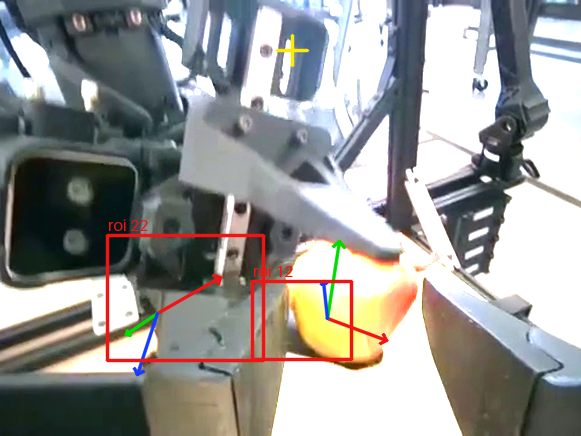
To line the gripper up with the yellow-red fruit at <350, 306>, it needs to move 0.1 inches left.
